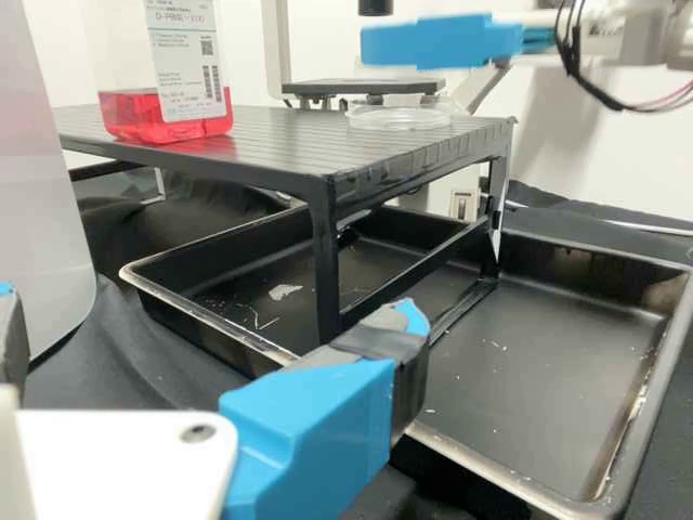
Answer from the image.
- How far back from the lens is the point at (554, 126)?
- 72.4 centimeters
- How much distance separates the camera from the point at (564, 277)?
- 42.4 centimeters
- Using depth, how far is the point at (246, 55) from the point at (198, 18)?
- 72.2 centimeters
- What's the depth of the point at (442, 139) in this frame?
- 29.8 centimeters
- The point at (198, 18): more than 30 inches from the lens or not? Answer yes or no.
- No
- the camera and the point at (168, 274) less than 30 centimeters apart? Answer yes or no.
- No
